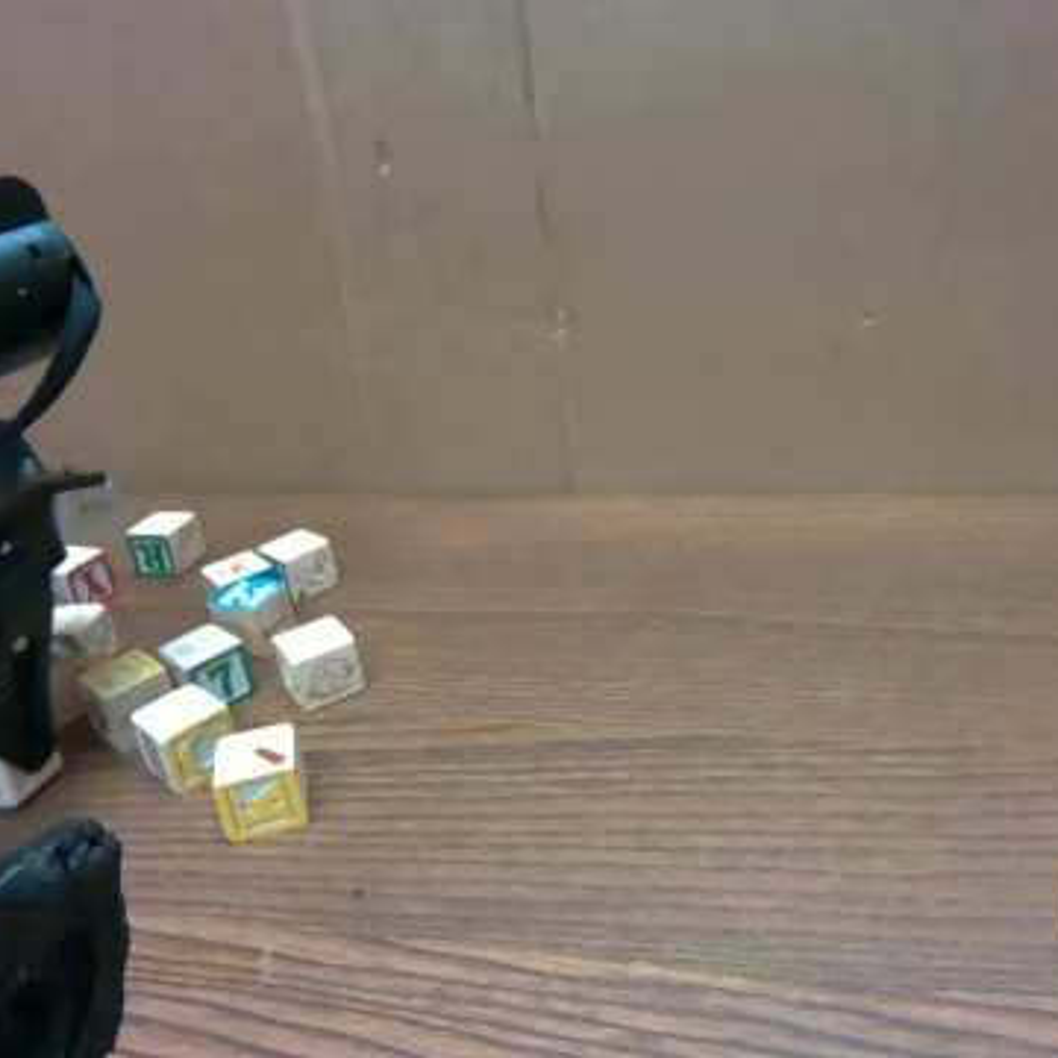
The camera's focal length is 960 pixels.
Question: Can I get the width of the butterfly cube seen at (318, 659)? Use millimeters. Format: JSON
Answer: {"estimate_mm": 35}

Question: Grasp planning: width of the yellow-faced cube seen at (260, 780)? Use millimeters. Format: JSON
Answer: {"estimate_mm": 32}

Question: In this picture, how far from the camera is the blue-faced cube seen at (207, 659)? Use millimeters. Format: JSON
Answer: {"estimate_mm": 440}

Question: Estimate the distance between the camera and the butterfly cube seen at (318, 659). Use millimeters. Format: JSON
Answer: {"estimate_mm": 440}

